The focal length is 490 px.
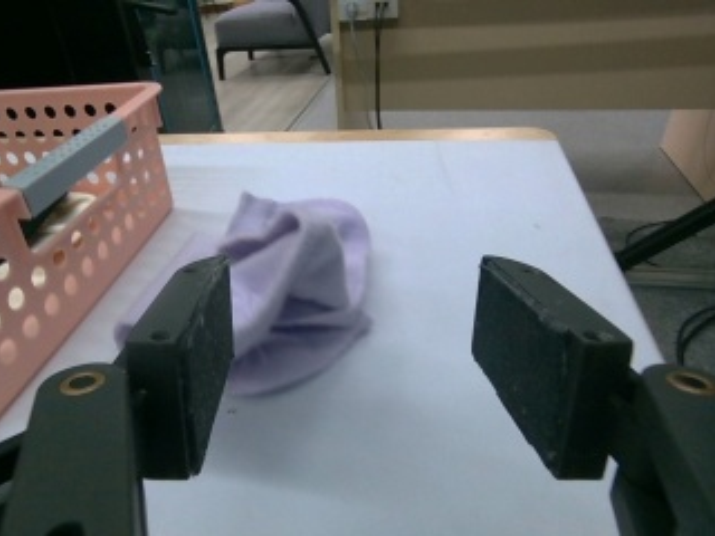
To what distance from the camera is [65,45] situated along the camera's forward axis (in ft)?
4.086

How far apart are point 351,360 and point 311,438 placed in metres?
0.041

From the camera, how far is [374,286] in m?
0.246

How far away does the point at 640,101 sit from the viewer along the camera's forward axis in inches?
53.84

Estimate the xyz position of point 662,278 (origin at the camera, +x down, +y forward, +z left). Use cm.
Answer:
(2.6, 130.5, -77.6)

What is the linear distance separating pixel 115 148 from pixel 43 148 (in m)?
0.124

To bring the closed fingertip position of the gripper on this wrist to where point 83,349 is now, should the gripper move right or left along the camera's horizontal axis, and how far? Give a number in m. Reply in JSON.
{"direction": "left", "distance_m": 0.128}

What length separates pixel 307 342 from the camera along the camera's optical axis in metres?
0.208

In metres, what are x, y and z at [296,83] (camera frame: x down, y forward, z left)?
(-1.137, 2.971, 0.382)

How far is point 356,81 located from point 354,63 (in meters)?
0.051

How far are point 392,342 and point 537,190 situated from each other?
162mm

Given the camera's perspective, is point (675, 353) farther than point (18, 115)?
Yes

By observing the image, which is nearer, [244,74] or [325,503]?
[325,503]

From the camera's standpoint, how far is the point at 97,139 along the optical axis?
21.5 cm

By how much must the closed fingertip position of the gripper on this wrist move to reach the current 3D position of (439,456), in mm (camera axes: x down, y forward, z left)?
(58, 56, -28)

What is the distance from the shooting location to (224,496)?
159 millimetres

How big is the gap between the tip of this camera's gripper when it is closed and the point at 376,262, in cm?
15.0

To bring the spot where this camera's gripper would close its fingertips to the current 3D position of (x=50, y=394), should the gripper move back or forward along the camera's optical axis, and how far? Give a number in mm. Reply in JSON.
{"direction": "back", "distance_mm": 52}

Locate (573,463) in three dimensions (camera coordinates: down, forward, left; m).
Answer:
(0.029, 0.076, -0.032)

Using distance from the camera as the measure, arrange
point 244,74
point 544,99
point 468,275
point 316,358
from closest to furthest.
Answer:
point 316,358 < point 468,275 < point 544,99 < point 244,74

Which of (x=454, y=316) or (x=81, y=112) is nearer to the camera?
(x=454, y=316)

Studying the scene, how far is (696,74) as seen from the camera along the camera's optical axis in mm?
1313

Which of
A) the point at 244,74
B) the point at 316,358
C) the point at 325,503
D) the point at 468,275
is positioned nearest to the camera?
the point at 325,503

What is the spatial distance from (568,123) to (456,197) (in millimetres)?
2142

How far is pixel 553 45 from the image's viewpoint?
1317mm

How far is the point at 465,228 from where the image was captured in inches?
11.16

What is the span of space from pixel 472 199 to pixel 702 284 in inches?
48.95
